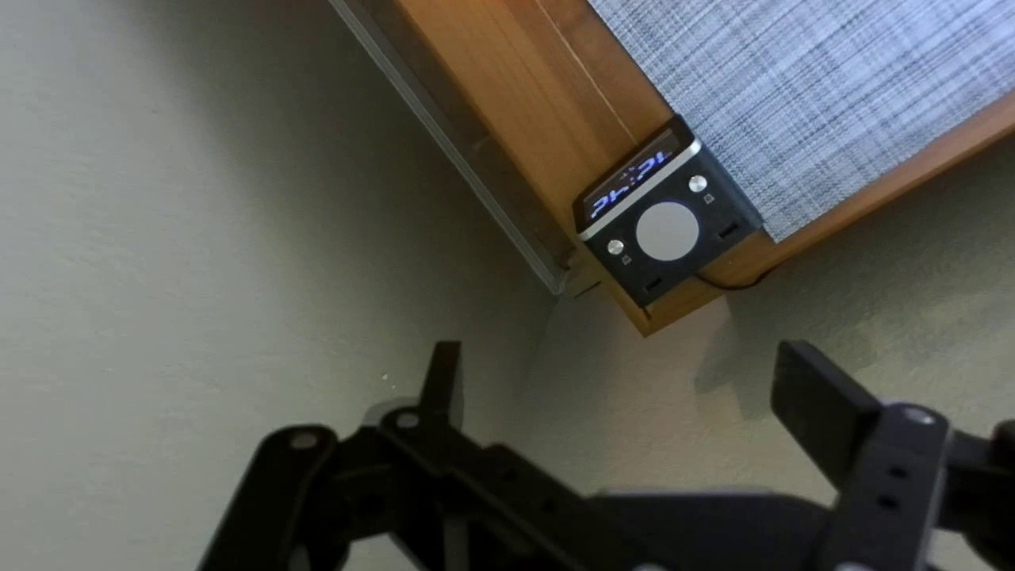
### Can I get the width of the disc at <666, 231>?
about 4.0cm

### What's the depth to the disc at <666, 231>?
about 37.6cm

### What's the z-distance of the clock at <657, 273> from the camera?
about 39.0cm

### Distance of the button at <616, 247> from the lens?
about 38.8cm

